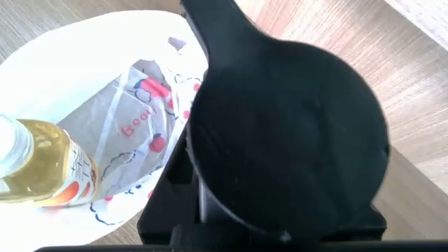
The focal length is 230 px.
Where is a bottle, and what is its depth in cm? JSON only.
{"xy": [49, 173], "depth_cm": 17.5}
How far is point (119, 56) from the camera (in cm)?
33.5
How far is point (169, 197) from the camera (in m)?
0.081
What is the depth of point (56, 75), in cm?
28.8
